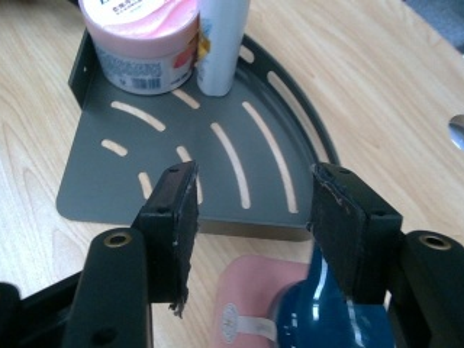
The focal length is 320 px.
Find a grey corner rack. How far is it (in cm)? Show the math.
Location: (251, 134)
Edge pixels: (80, 120), (331, 145)
Apparent size = sqrt((331 - 80)**2 + (145 - 120)**2) = 252 px
Real size ~ 21.7 cm
Depth = focal length * real size / apparent size = 320 * 21.7 / 252 = 27.6 cm
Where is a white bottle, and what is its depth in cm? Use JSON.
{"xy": [224, 54], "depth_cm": 25.4}
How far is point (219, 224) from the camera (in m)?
0.23
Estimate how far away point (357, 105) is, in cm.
32.6
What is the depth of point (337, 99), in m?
0.33
